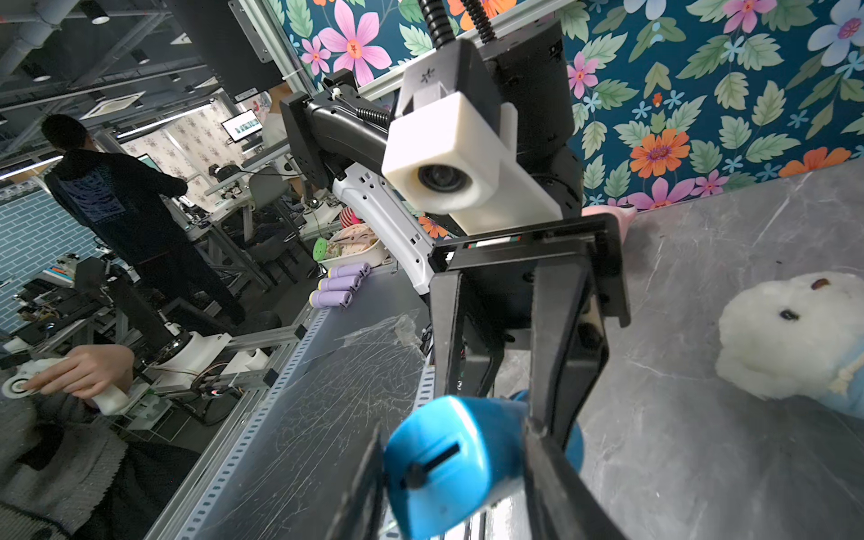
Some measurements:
the white plush @ 781,357 side relative to gripper (left/right)	Right
tool tip to the white plush @ 781,357 along axis	15.2 centimetres
